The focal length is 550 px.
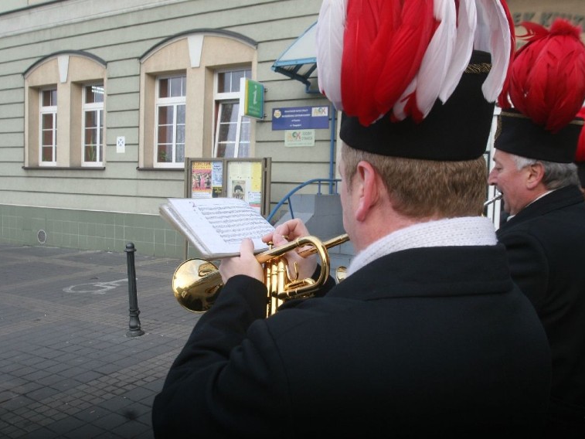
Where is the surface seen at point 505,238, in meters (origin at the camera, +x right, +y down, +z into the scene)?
(0.72, 0.06, 1.84)

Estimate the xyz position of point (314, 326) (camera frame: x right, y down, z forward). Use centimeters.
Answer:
(4, 19, 99)

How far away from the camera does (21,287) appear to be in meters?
8.38

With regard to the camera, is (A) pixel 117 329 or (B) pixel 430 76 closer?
(B) pixel 430 76

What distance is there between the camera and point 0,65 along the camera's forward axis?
13785 millimetres

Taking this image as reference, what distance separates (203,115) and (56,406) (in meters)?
7.25

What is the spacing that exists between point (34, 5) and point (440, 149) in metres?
14.2

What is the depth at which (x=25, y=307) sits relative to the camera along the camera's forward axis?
710 centimetres

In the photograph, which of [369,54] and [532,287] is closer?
[369,54]

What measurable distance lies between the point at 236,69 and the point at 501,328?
10.1m

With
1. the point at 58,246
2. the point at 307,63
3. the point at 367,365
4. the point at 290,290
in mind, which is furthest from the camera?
the point at 58,246

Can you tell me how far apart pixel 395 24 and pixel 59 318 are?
6.37m

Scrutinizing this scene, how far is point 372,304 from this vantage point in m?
1.00

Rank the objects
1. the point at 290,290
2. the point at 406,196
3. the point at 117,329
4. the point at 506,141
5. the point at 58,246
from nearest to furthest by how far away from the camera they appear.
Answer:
the point at 406,196 → the point at 290,290 → the point at 506,141 → the point at 117,329 → the point at 58,246

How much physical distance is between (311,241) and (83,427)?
290cm

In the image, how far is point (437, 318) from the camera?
989mm

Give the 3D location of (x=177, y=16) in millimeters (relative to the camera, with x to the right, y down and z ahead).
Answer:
(-2240, -3947, 10684)

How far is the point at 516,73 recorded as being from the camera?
2.10 meters

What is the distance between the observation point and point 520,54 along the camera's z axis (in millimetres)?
2192

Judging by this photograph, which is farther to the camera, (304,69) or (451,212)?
(304,69)

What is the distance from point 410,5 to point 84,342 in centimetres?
534

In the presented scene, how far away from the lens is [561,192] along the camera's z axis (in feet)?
6.71

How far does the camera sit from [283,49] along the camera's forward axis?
9.42m
